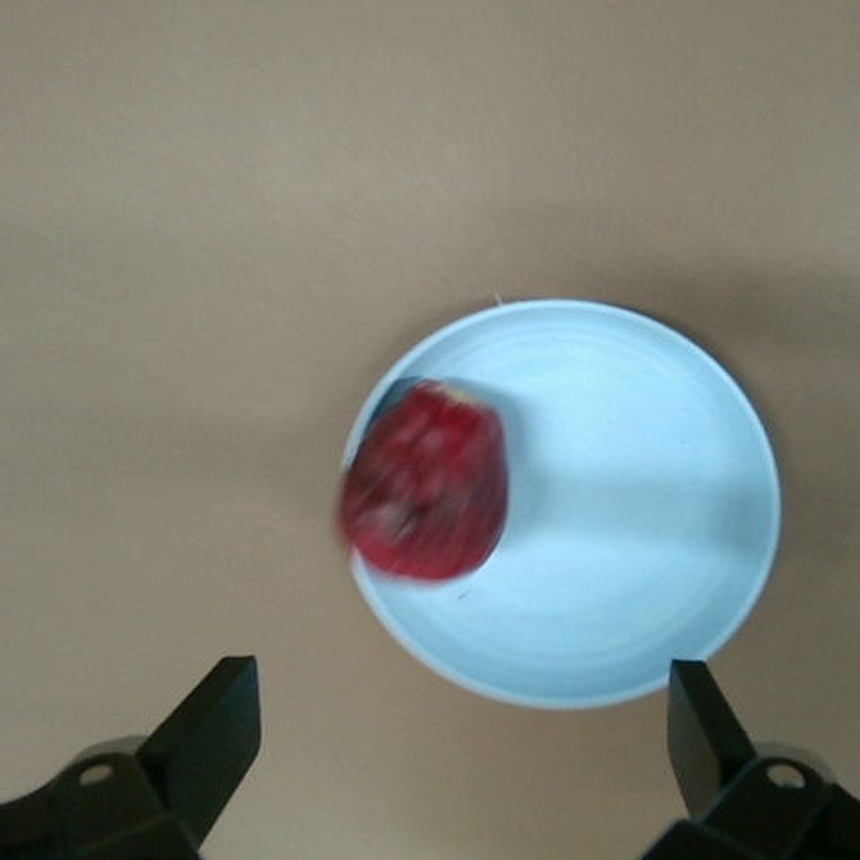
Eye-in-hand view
What's the straight-line gap from fingertip to the blue plate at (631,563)?
Distance is 187mm.
